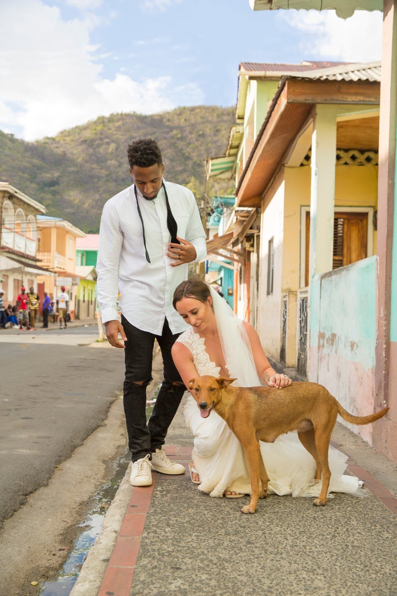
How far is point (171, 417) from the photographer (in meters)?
4.15

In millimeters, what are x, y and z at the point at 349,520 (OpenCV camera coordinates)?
(807, 1188, 3268)

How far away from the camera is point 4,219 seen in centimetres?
3522

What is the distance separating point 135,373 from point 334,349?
326 cm

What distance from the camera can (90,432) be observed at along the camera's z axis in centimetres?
598

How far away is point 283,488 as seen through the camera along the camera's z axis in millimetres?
3723

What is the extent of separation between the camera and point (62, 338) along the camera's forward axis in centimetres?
1959

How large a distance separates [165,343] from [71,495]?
48.1 inches

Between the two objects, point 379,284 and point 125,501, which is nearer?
point 125,501

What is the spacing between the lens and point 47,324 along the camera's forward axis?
30719 millimetres

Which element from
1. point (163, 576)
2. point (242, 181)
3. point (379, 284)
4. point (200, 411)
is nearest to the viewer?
point (163, 576)

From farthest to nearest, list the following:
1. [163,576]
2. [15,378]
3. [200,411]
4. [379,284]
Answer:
[15,378]
[379,284]
[200,411]
[163,576]

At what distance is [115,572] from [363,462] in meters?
2.67

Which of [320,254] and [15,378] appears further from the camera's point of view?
[15,378]

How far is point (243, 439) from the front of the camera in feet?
11.2

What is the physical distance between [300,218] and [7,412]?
5831 mm

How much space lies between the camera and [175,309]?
4.01m

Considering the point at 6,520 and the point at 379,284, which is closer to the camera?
the point at 6,520

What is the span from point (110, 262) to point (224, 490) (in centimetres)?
159

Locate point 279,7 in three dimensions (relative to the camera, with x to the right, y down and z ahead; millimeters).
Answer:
(737, -2632, 5535)

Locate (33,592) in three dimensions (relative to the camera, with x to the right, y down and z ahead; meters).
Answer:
(-0.74, 1.31, 2.72)

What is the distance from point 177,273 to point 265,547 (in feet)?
6.16

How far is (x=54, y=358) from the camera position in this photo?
12484 mm
